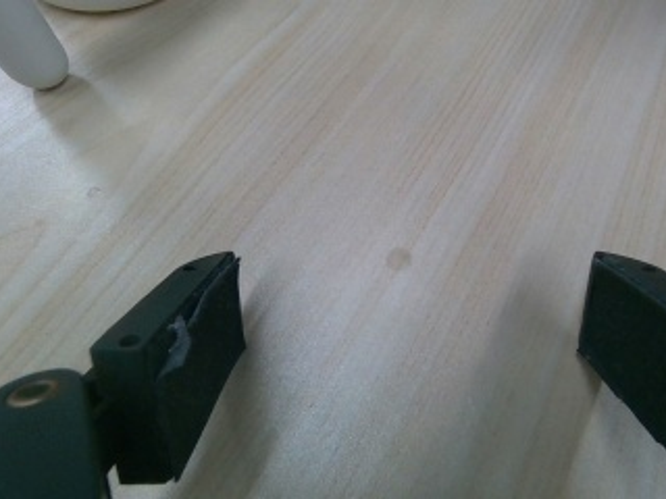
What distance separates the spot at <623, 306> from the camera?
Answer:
The camera is 2.7 inches from the spot at <623, 306>.
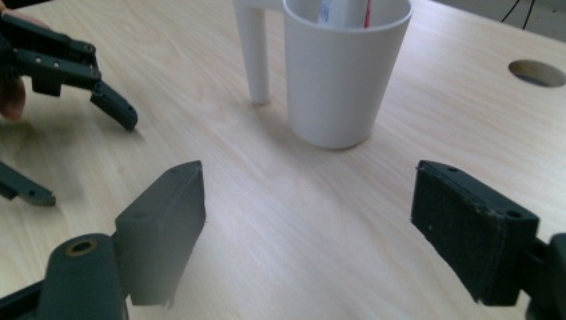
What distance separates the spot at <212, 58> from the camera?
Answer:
The camera is 12.6 inches from the spot at <212, 58>.
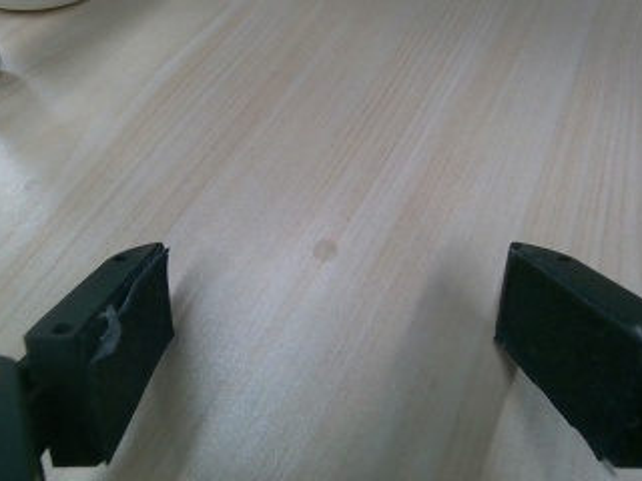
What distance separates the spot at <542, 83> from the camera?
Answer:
The camera is 6.0 inches from the spot at <542, 83>.
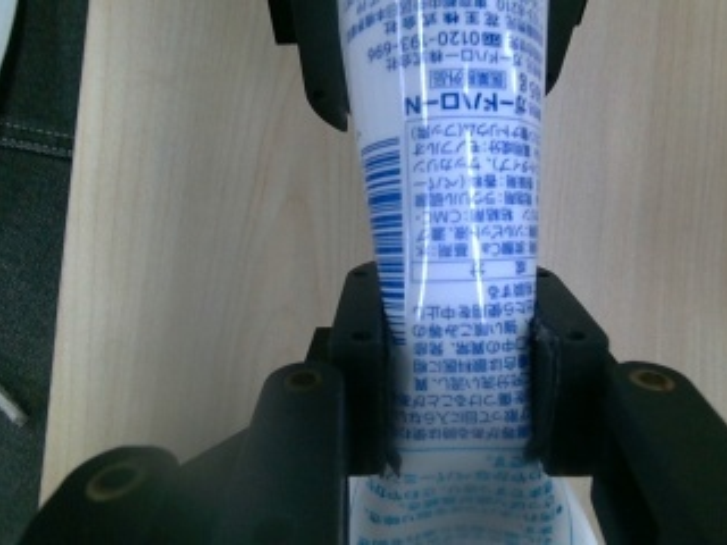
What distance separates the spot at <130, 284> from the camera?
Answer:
The camera is 6.5 inches from the spot at <130, 284>.
